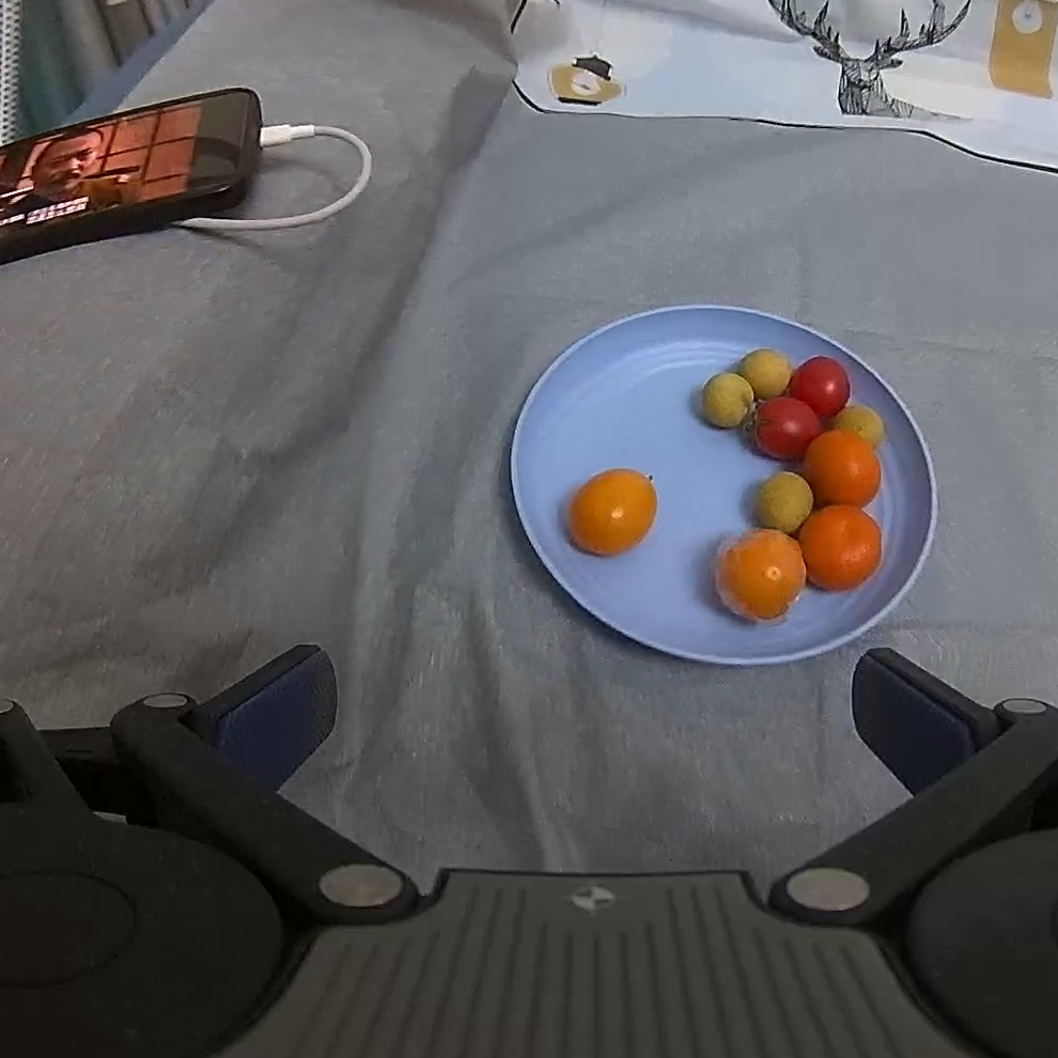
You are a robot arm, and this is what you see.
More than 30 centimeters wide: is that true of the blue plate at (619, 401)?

No

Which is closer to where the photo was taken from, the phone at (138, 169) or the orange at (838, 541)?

The phone

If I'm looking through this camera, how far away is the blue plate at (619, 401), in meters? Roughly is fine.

0.38 meters

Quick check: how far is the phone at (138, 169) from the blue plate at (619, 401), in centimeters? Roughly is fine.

24 centimeters

